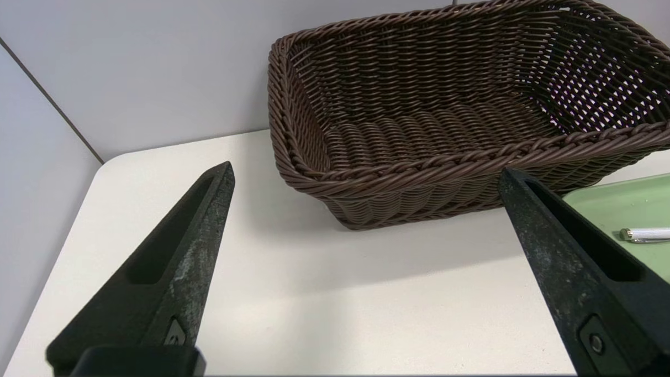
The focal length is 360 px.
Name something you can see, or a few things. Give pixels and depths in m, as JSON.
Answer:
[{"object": "dark basket", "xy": [453, 97], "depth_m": 0.378}]

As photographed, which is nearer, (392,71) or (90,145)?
(392,71)

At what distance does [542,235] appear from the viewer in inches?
3.67

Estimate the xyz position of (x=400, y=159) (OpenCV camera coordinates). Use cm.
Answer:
(6.2, -2.8, 33.9)

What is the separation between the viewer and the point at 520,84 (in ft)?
1.237

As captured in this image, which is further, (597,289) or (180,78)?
(180,78)

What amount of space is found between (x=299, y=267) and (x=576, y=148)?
211mm

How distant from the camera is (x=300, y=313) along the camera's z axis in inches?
10.47

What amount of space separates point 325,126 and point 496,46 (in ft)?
0.622

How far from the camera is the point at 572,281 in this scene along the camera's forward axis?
0.081 meters

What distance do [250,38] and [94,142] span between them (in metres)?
0.221

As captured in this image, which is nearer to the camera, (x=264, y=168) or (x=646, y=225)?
(x=646, y=225)

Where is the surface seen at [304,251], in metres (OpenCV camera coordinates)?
(-0.026, 0.053, 0.302)

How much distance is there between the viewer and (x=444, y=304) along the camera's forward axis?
257 mm

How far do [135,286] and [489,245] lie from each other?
270 millimetres

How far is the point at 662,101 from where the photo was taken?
0.252 meters

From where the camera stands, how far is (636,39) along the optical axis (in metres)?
0.271

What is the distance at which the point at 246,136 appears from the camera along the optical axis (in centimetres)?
41.4
